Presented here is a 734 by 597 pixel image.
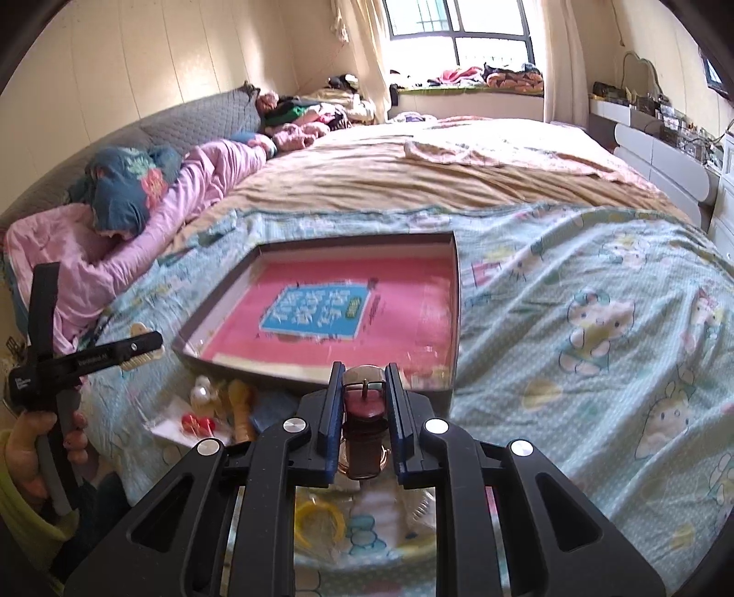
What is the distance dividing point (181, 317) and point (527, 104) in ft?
9.566

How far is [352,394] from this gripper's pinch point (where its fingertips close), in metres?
0.032

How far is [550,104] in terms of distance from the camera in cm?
159.5

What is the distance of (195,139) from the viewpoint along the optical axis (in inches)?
51.49

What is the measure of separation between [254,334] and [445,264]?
0.247 metres

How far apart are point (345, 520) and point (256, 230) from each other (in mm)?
559

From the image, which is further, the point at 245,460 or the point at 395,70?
the point at 395,70

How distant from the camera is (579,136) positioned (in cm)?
87.6

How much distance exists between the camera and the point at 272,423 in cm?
20.1

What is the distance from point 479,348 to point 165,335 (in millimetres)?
424

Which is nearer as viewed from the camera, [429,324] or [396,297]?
[429,324]

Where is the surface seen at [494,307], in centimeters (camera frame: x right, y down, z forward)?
(13.3, 0.6, 26.8)

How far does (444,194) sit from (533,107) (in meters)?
2.435

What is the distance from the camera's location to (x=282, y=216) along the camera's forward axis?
0.605 metres

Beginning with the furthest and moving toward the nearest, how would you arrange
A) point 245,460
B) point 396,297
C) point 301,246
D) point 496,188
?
point 496,188
point 301,246
point 396,297
point 245,460

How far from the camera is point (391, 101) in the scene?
2.159 metres

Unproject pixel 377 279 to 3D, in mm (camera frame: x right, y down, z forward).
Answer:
(16, -28, 348)

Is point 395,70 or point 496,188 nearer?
point 496,188

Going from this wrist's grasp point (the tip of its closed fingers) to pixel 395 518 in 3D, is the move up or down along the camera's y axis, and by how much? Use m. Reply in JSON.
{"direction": "down", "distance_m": 0.107}

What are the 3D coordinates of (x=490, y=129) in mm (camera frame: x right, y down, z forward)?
(566, -773, 996)

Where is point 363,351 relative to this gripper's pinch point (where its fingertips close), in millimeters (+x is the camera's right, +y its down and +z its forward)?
(-2, 10, 137)

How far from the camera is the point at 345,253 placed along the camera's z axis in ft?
1.293

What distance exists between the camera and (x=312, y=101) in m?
1.806

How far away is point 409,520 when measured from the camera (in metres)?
0.143

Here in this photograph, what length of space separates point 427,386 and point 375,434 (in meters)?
0.137

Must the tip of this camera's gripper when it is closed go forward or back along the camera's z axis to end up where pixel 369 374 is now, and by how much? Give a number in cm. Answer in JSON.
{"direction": "back", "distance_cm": 2.4}

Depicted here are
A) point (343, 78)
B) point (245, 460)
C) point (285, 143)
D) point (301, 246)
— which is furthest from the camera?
point (343, 78)
